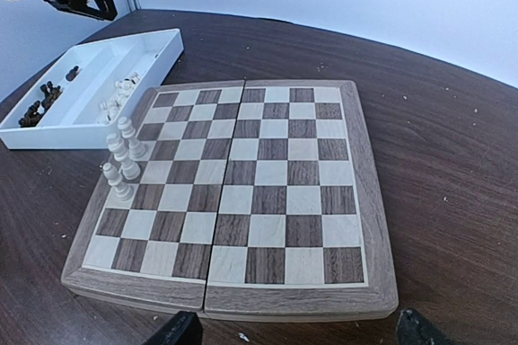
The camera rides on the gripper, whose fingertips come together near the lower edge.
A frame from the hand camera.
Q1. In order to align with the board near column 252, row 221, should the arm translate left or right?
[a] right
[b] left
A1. b

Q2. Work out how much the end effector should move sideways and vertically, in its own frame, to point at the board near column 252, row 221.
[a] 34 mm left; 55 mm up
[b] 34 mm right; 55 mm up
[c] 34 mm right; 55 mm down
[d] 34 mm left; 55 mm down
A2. d

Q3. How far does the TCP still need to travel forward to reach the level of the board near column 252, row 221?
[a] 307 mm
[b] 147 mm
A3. b

